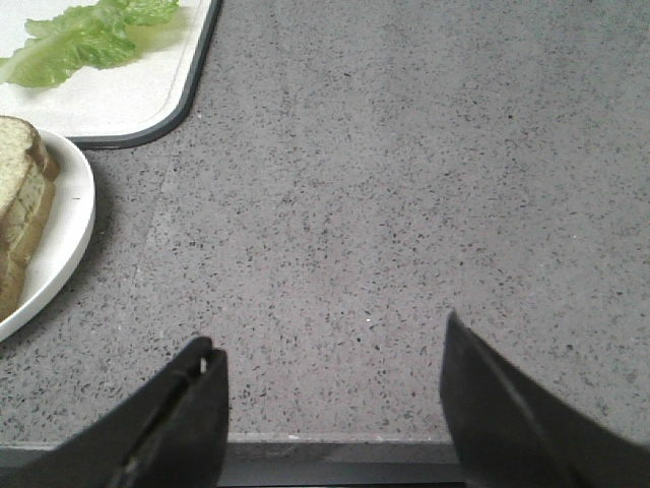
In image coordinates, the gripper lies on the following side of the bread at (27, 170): right.
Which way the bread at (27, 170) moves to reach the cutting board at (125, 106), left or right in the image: right.
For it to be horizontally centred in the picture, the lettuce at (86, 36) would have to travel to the right.
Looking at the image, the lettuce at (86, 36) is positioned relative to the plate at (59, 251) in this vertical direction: up.
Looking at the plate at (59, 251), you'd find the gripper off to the right in this shot.
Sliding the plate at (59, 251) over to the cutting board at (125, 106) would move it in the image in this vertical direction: up.
